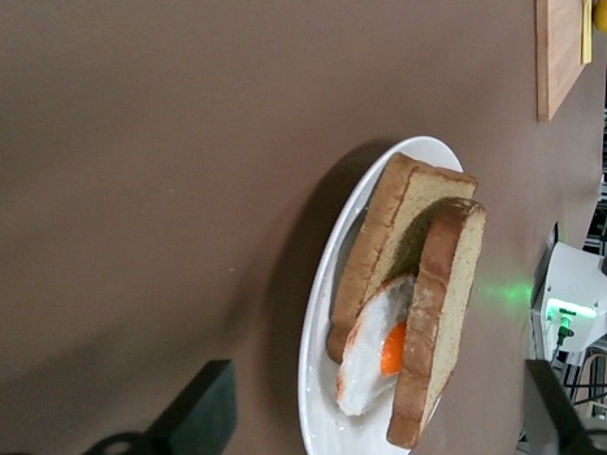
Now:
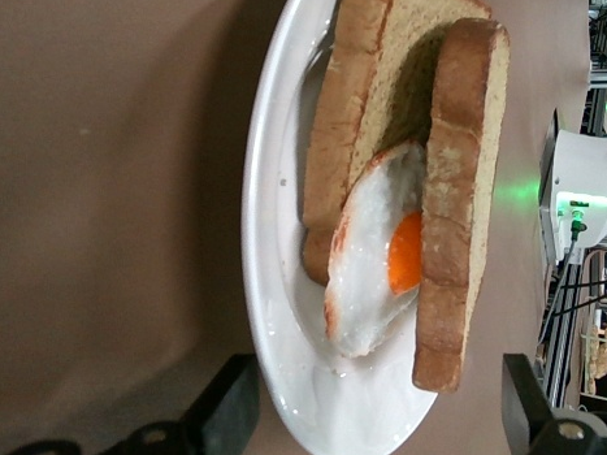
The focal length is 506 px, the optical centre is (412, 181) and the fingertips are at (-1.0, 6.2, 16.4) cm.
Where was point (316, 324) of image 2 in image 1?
[330, 389]
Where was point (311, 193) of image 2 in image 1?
[339, 303]
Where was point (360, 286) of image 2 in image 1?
[361, 368]
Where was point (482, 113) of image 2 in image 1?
[450, 270]
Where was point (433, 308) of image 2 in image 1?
[405, 389]
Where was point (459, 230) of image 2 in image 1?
[427, 341]
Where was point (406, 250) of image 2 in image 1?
[394, 347]
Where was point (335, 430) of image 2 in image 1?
out of view
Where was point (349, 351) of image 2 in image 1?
[348, 411]
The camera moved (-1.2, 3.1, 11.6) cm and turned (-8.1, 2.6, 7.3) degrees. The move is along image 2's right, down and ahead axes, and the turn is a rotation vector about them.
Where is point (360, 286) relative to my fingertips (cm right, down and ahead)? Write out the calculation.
Match in image 1: (361, 368)
Lens distortion: small, but there's too little parallax to triangulate reliably
Estimated depth ≈ 19.0 cm
Right of the camera = (x − centre x) × depth ÷ focal length = (360 − 412) × 19.0 ÷ 506 = -2.0 cm
Down from the camera = (y − centre y) × depth ÷ focal length = (286 − 181) × 19.0 ÷ 506 = 3.9 cm
Offset = (right, down, depth) − fingertips = (-2.0, 3.9, 19.0) − (-1.0, 6.2, 16.4) = (-1.0, -2.3, 2.6) cm
Between the fingers? no
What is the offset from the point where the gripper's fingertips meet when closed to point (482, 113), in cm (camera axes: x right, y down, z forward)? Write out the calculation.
Match in image 1: (450, 270)
Lens distortion: small
Without the rotation = (450, 270) rotated by (8.1, -2.6, -7.3) degrees = (433, 194)
Disparity in y = 194 − 113 = 81 px
Pixels from centre = 194 − 181 = 13 px
Depth = (focal length × move down − pixels from centre × move ahead) ÷ disparity = (506 × 3.1 − 13 × 11.6) ÷ 81 = (1568.6 − 150.8) ÷ 81 = 1417.8 ÷ 81 = 17.5 cm
Right of the camera = (x − centre x) × depth ÷ focal length = (482 − 412) × 17.5 ÷ 506 = 2.4 cm
Down from the camera = (y − centre y) × depth ÷ focal length = (113 − 181) × 17.5 ÷ 506 = -2.4 cm
Offset = (right, down, depth) − fingertips = (2.4, -2.4, 17.5) − (-1.0, 6.2, 16.4) = (3.4, -8.6, 1.1) cm
Between the fingers? no
